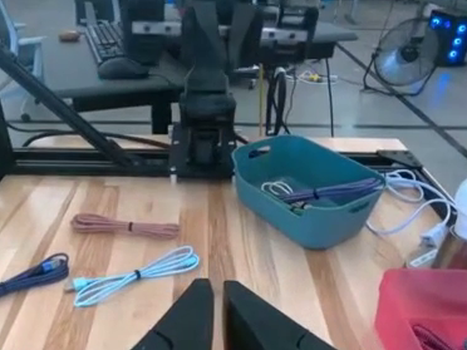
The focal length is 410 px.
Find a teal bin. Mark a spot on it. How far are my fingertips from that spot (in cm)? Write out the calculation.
Where the fingertips would meet: pixel (218, 296), depth ≈ 10.9 cm
Teal bin: pixel (285, 157), depth ≈ 68.8 cm
Forward = object depth - fingertip depth = 68.8 - 10.9 = 57.9 cm
Right of the fingertips ≈ 16.8 cm
Down from the fingertips ≈ -13.5 cm
Distance = √(forward² + right² + down²) = √(57.9² + 16.8² + (-13.5)²) = 61.8 cm
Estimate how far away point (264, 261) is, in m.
0.55
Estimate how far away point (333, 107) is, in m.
3.46
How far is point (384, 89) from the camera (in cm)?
381.2
